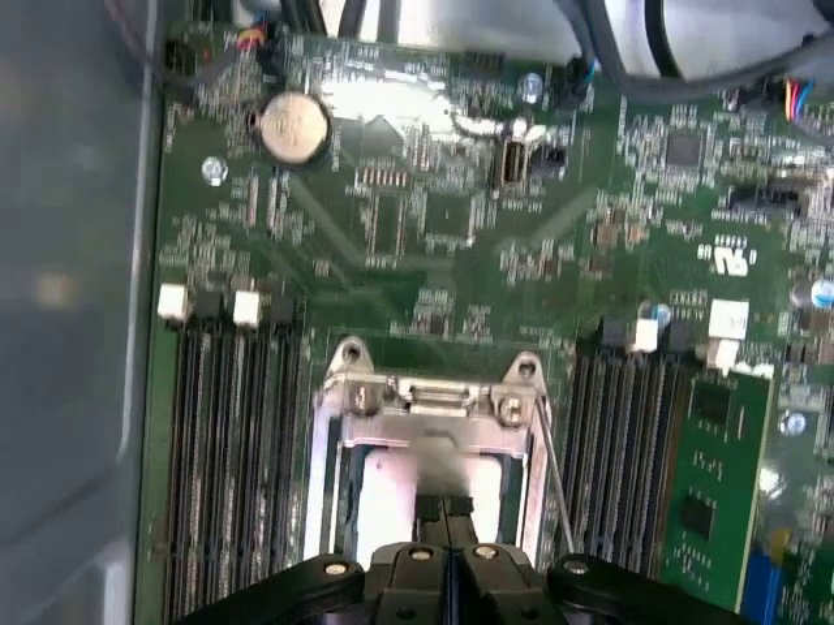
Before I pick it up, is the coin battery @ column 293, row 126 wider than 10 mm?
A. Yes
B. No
A

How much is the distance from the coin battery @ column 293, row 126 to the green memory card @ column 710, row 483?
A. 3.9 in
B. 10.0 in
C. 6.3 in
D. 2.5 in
C

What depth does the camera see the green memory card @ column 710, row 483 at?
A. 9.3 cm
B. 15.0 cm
B

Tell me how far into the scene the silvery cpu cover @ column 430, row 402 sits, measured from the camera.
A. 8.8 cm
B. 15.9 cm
B

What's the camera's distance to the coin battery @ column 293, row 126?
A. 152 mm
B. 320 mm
A

